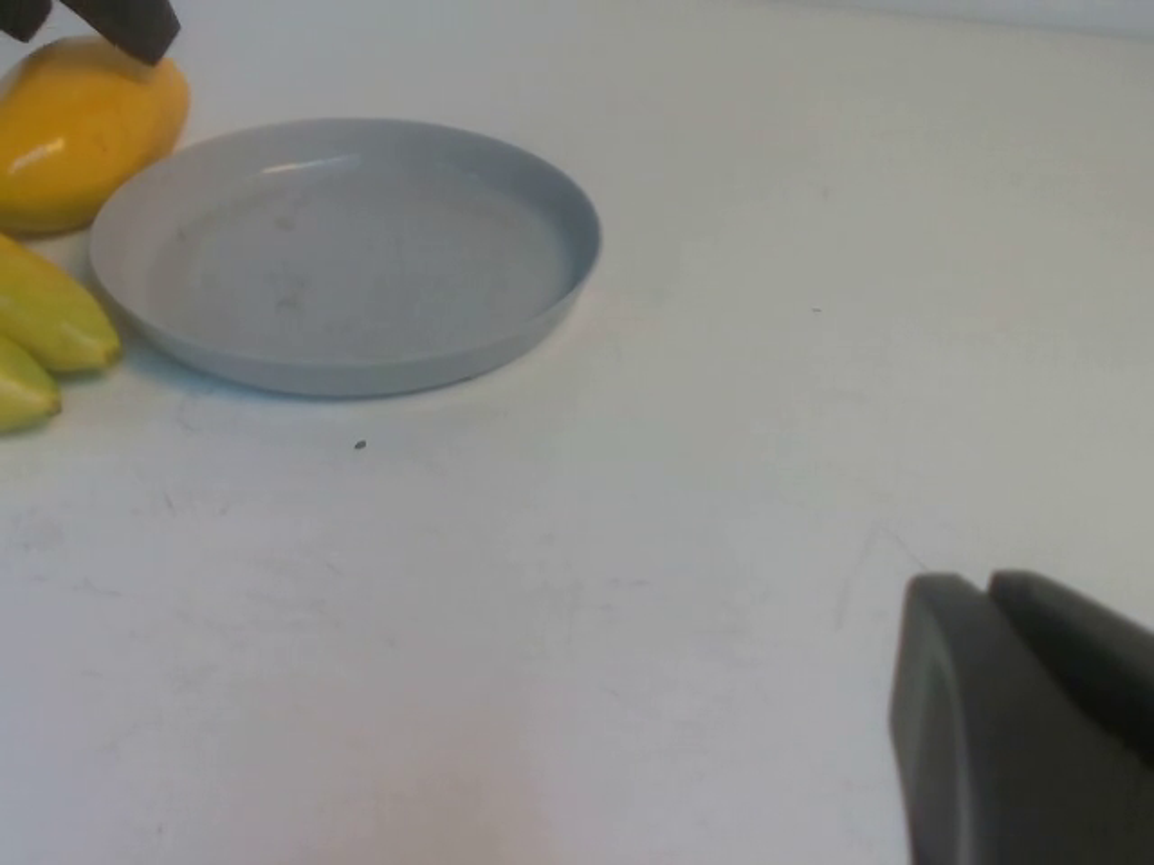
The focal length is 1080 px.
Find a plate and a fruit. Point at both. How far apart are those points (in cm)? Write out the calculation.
Plate: at (314, 256), depth ≈ 45.2 cm
Fruit: at (91, 116), depth ≈ 44.9 cm
Offset in the image plane ≈ 10.6 cm
Depth offset = 45.2 − 44.9 = 0.3 cm
Distance = √(offset in the image plane² + depth offset²) = √(10.6² + 0.3²) = 10.6 cm
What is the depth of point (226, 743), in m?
0.281
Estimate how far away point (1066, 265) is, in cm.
49.6
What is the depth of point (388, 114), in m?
0.569
